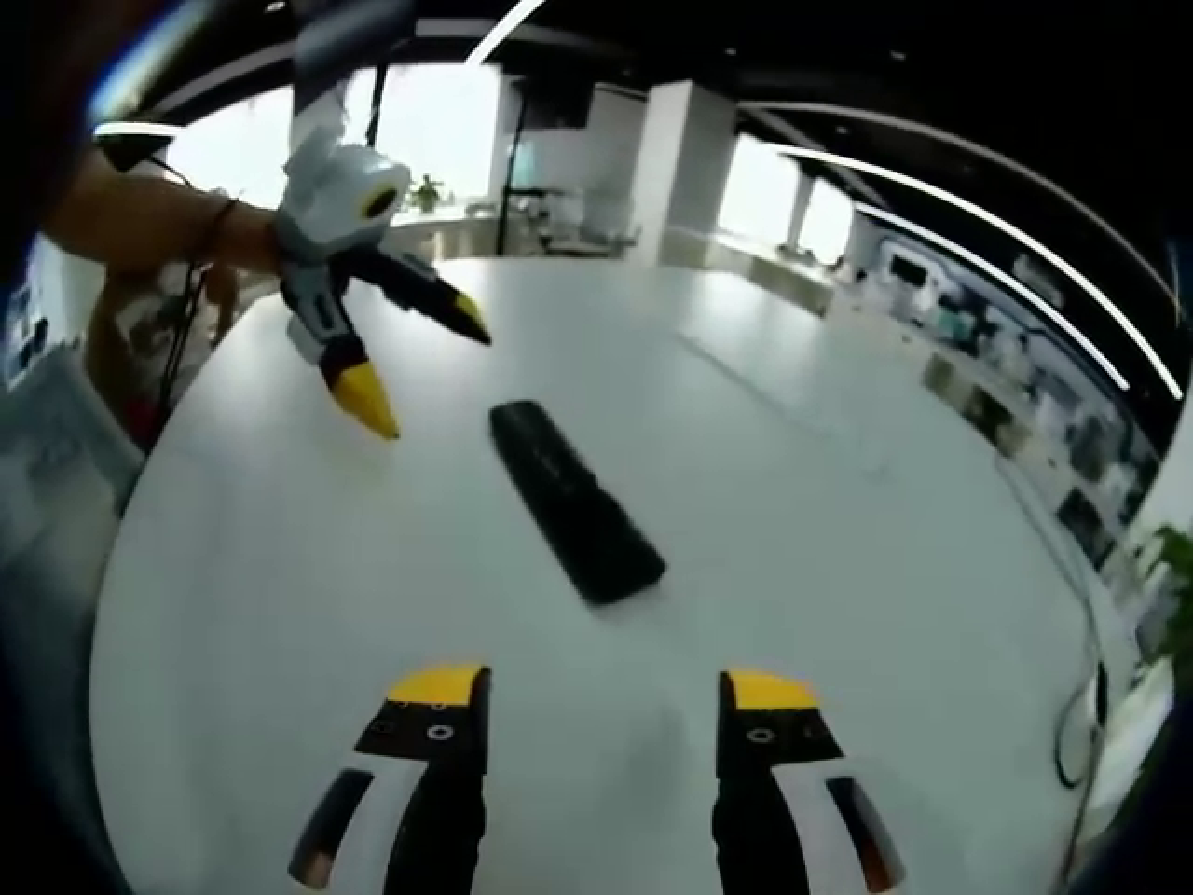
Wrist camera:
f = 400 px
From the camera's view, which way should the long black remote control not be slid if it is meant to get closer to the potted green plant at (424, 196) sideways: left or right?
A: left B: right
B
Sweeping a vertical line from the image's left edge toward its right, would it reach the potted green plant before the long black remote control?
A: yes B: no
A
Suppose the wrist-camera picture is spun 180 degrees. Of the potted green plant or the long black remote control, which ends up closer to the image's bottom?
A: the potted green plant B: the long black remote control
A
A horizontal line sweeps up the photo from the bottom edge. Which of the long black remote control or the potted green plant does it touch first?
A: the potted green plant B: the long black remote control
B
